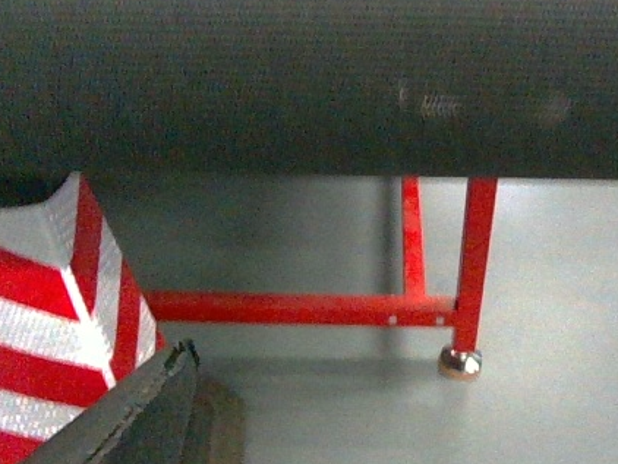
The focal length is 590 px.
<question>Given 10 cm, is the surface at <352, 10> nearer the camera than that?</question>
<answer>No.</answer>
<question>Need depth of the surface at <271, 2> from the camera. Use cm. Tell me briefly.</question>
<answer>In this image, the depth of the surface at <271, 2> is roughly 19.1 cm.</answer>
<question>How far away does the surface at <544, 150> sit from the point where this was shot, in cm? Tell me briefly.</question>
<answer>The surface at <544, 150> is at a depth of 20.2 cm.</answer>
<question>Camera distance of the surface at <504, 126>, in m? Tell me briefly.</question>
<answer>The camera is separated from the surface at <504, 126> by 0.197 m.</answer>
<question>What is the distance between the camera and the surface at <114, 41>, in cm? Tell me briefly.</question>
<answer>From the lens, the surface at <114, 41> is about 20.1 cm away.</answer>
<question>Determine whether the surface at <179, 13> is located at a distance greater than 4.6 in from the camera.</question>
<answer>Yes.</answer>
